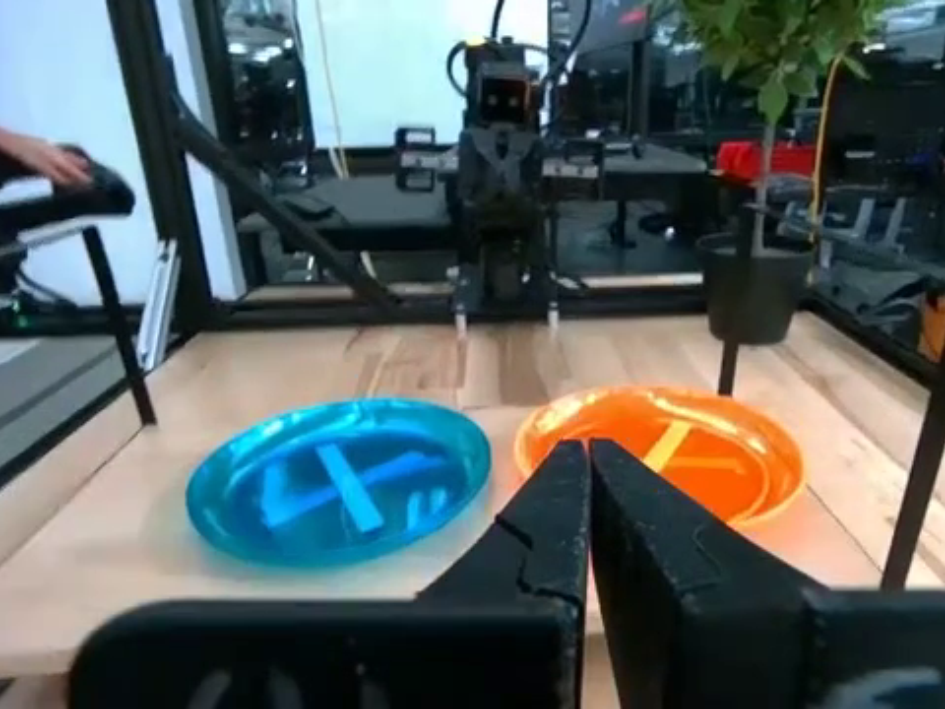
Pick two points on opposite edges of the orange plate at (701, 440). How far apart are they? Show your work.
True size ≈ 15.3 cm
Edges: (532, 413), (802, 478)
Apparent size = √((802 - 532)² + (478 - 413)²) = 278 px
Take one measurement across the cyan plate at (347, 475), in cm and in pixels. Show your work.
True size ≈ 15.0 cm
Edges: (188, 509), (489, 458)
Apparent size = √((489 - 188)² + (509 - 458)²) = 305 px
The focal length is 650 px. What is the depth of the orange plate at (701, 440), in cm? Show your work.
Depth = focal length · true size / apparent size = 650 · 15.3 / 278 = 35.8 cm
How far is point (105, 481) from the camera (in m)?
0.362
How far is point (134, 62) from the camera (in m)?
0.618
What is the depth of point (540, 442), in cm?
37.5
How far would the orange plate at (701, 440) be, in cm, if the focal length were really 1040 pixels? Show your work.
Depth = focal length · true size / apparent size = 1040 · 15.3 / 278 = 57.2 cm
